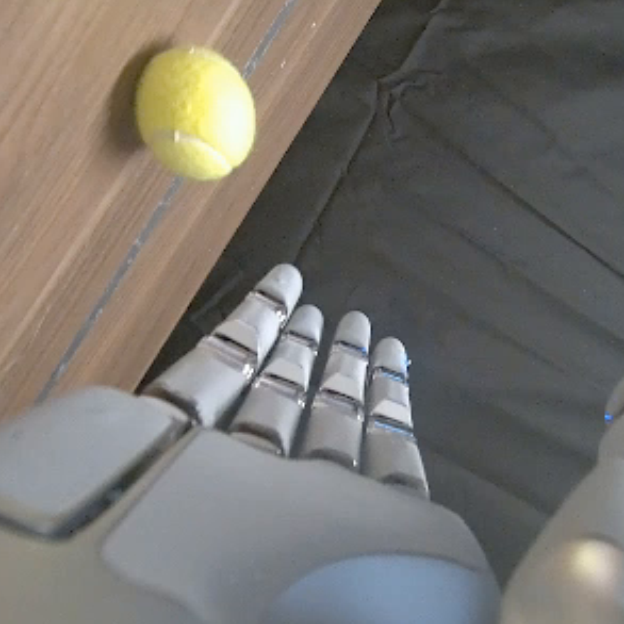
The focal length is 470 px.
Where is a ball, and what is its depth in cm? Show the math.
Pixel: (199, 111)
Endpoints: (135, 112), (254, 112)
Apparent size = 254 - 135 = 119 px
Actual size ~ 6.2 cm
Distance = focal length * actual size / apparent size = 470 * 6.2 / 119 = 24.5 cm
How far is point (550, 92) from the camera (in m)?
0.682
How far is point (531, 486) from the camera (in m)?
0.714
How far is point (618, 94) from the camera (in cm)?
69.4
